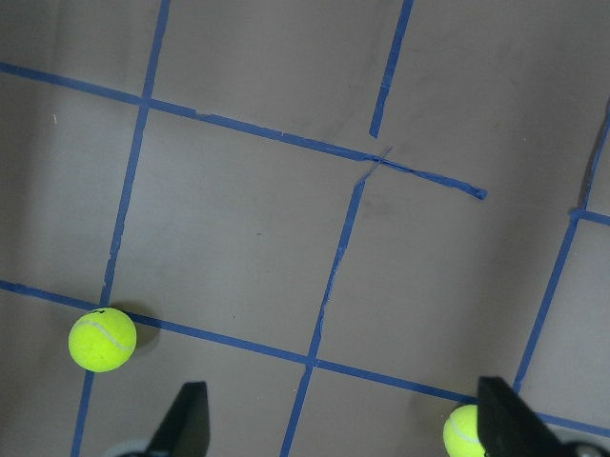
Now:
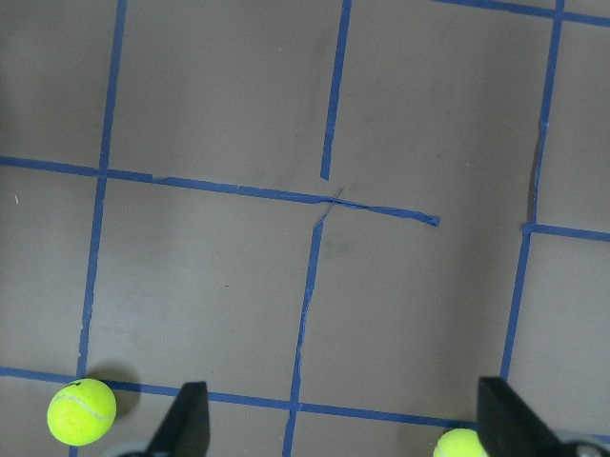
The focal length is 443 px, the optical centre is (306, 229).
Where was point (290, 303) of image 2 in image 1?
[320, 259]
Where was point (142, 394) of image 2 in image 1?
[162, 330]
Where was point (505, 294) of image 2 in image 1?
[541, 278]
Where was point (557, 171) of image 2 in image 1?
out of view
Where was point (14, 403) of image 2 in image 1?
[36, 323]
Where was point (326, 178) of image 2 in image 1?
[375, 135]
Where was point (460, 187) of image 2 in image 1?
[513, 162]
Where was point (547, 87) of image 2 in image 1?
out of view
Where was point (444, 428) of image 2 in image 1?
[458, 403]
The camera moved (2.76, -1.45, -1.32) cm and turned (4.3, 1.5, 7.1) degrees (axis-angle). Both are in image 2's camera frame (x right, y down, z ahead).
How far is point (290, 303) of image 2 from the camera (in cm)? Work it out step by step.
Same point in image 1: (320, 259)
Lens distortion: small
Without the rotation = (320, 259) rotated by (-4.3, -1.5, -7.1) degrees = (314, 291)
Parallax in x = 314 - 290 = 24 px
Pixels from centre = 314 - 306 = 8 px
Depth = (focal length * move right - pixels from centre * move ahead) / parallax = (443 * 2.76 - 8 * (-1.32)) / 24 = (1222.68 - (-10.56)) / 24 = 1233.24 / 24 = 51.4 cm
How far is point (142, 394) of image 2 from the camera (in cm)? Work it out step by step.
Same point in image 1: (162, 330)
Lens distortion: small
Without the rotation = (162, 330) rotated by (-4.3, -1.5, -7.1) degrees = (162, 385)
Parallax in x = 162 - 142 = 20 px
Pixels from centre = 162 - 306 = -144 px
Depth = (focal length * move right - pixels from centre * move ahead) / parallax = (443 * 2.76 - (-144) * (-1.32)) / 20 = (1222.68 - 190.08) / 20 = 1032.6 / 20 = 51.6 cm
